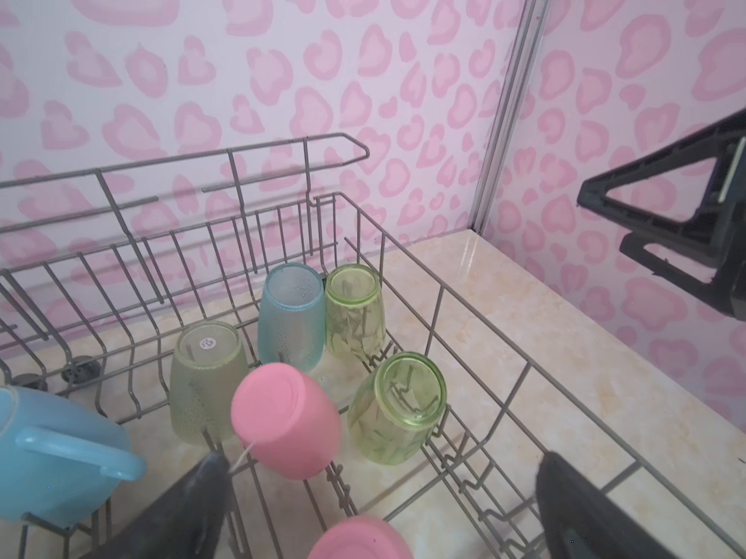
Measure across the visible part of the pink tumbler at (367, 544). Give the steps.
Actual size ≈ 5.5 cm
Opposite edges: (315, 544), (407, 544)
Apparent size = 407 − 315 = 92 px
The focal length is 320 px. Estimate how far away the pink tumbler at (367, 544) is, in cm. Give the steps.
Distance = focal length × actual size / apparent size = 320 × 5.5 / 92 = 19.1 cm
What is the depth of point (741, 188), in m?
0.14
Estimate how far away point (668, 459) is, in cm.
38.5
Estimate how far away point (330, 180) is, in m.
0.56
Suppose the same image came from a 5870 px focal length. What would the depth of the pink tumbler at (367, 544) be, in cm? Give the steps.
Distance = focal length × actual size / apparent size = 5870 × 5.5 / 92 = 350.9 cm
